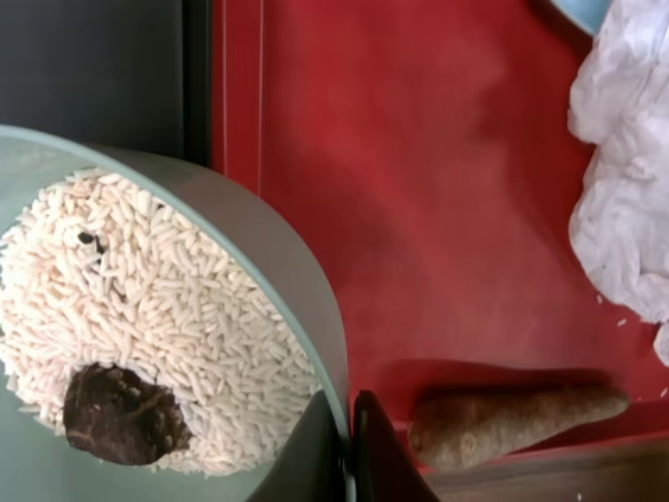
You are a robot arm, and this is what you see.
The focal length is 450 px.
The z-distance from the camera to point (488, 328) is 8.2 inches.
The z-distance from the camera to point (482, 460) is 7.7 inches.
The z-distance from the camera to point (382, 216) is 6.9 inches.
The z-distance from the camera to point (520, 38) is 6.3 inches.
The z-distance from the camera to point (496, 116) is 6.6 inches.
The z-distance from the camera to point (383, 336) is 7.8 inches.
